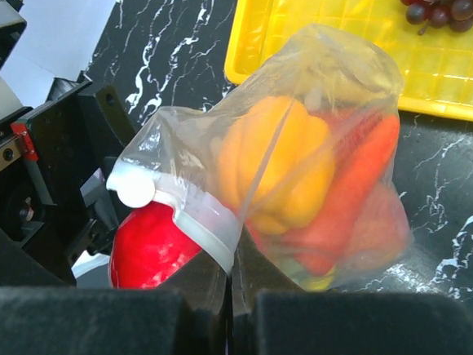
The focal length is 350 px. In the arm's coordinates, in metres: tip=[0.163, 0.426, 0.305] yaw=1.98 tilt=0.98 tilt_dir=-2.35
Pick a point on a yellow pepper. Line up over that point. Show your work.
Yellow pepper: pixel (291, 190)
Where the gripper would land: (354, 198)
Error right in the image ≈ 0.016 m, ignoring height (the point only appears left of the landing spot because of the viewpoint)
Error up in the image ≈ 0.015 m
Image right, in the arm's axes = (cos(yaw), sin(yaw)) = (cos(1.98), sin(1.98)) = (-0.398, 0.917)
Image up, in the arm's axes = (-sin(yaw), cos(yaw)) = (-0.917, -0.398)
Move = error right * image right + error up * image up = 0.016 * (-0.398, 0.917) + 0.015 * (-0.917, -0.398) = (-0.020, 0.009) m
Goal = tip + move = (0.163, 0.426) + (-0.020, 0.009) = (0.143, 0.435) m
Distance to move = sqrt((-0.020)^2 + 0.009^2) = 0.022 m
Already lined up (within 0.02 m)? 0.022 >= 0.02, so no
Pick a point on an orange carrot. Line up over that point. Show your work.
Orange carrot: pixel (320, 239)
Where the gripper would land: (354, 198)
Error right in the image ≈ 0.025 m, ignoring height (the point only appears left of the landing spot because of the viewpoint)
Error up in the image ≈ -0.010 m
Image right, in the arm's axes = (cos(yaw), sin(yaw)) = (cos(1.98), sin(1.98)) = (-0.398, 0.917)
Image up, in the arm's axes = (-sin(yaw), cos(yaw)) = (-0.917, -0.398)
Move = error right * image right + error up * image up = 0.025 * (-0.398, 0.917) + (-0.010) * (-0.917, -0.398) = (-0.001, 0.027) m
Goal = tip + move = (0.163, 0.426) + (-0.001, 0.027) = (0.162, 0.453) m
Distance to move = sqrt((-0.001)^2 + 0.027^2) = 0.027 m
Already lined up (within 0.02 m)? 0.027 >= 0.02, so no
